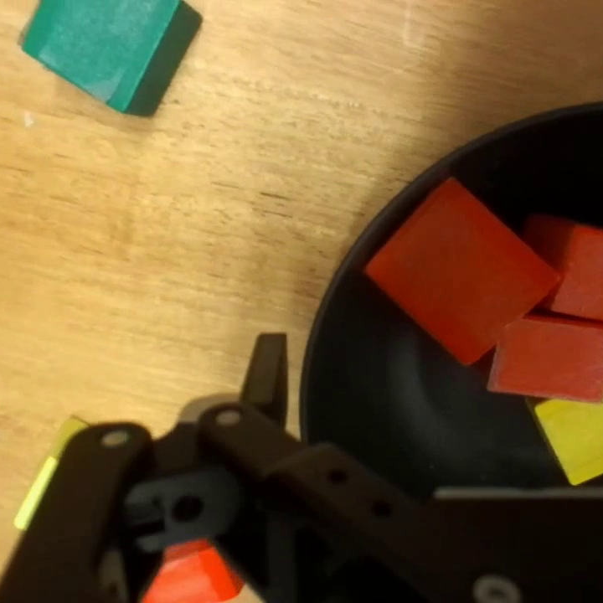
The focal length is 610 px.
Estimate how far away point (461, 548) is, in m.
0.07
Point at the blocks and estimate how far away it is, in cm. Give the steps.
Pixel: (553, 359)
Edges: (548, 398), (558, 317)
Span in pixels = sqrt((558 - 548)^2 + (398 - 317)^2) = 82 px
Actual span ≈ 2.7 cm
Depth = focal length * actual span / span in pixels = 610 * 2.7 / 82 = 20.1 cm
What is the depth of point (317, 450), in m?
0.10
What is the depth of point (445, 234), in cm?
18.7
